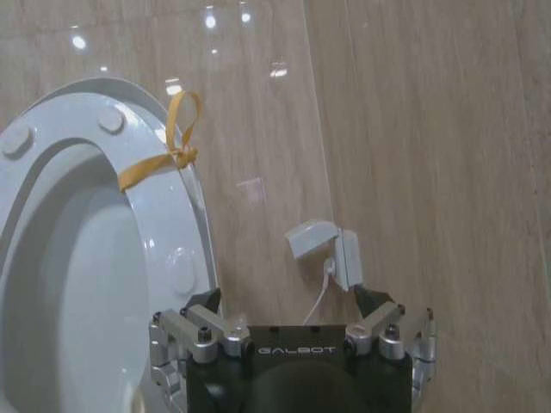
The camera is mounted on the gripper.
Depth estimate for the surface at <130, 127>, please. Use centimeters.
Roughly 40.1cm
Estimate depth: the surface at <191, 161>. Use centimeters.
Roughly 39.5cm
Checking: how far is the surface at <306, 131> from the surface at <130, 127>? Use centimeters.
Roughly 44.8cm
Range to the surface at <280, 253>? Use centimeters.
Roughly 71.1cm
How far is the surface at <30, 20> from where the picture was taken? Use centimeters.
Roughly 69.1cm
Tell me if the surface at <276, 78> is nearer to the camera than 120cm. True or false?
True
